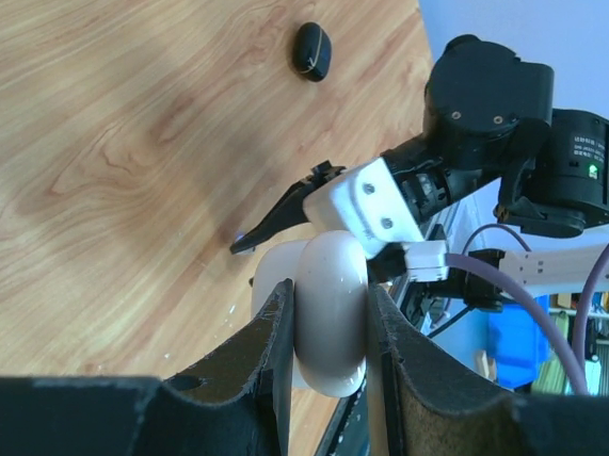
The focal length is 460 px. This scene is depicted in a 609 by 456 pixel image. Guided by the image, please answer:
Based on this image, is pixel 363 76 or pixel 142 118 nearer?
pixel 142 118

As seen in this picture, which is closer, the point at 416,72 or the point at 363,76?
the point at 363,76

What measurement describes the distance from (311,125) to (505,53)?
0.258m

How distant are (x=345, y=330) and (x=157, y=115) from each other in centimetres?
25.6

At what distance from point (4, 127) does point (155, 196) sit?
0.325 ft

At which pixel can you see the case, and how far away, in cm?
(333, 308), 13.4 cm

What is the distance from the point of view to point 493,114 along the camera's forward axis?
0.240m

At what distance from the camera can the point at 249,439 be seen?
60 mm

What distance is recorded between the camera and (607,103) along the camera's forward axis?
2.373ft

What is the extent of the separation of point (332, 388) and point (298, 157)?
351 mm

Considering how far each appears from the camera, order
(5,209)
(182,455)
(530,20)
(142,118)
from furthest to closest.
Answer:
(530,20), (142,118), (5,209), (182,455)

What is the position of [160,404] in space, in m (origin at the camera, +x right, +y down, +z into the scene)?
(-0.012, 0.014, 0.038)

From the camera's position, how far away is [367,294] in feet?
0.449

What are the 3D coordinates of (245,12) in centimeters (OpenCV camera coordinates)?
(-5.0, -18.6, 40.5)

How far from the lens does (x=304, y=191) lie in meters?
0.308

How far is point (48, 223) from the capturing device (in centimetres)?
27.5

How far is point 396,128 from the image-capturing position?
0.654 metres

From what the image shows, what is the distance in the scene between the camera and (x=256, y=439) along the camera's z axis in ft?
0.218
